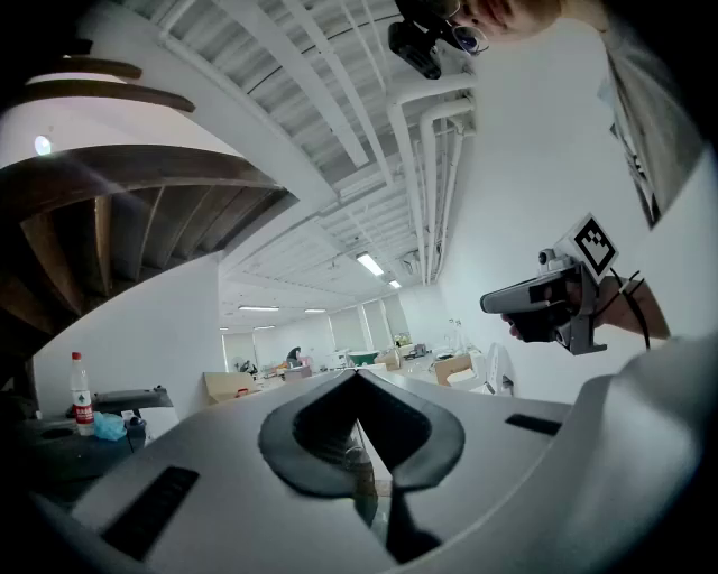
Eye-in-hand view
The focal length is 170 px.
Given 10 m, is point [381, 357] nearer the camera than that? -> yes
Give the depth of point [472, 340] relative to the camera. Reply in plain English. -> The camera is 2.76 m from point [472, 340].
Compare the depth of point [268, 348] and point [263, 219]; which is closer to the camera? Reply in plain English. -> Point [263, 219], I think.
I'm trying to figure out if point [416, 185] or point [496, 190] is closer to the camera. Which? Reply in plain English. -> Point [496, 190], it seems.
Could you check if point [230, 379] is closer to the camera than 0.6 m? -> no
